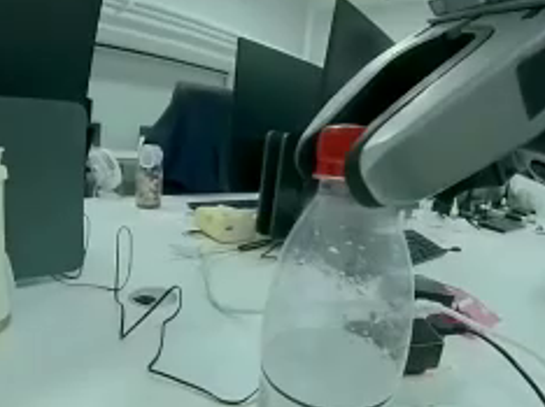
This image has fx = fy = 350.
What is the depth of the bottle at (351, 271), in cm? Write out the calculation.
True size ≈ 5.2 cm
Edge pixels: (275, 269), (413, 274)
Size in pixels = √((413 − 275)² + (274 − 269)²) = 138 px
Distance from the camera = focal length × true size ÷ size in pixels = 350 × 5.2 ÷ 138 = 13.2 cm
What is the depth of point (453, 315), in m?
0.417
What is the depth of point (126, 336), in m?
0.373
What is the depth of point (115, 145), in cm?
328.0
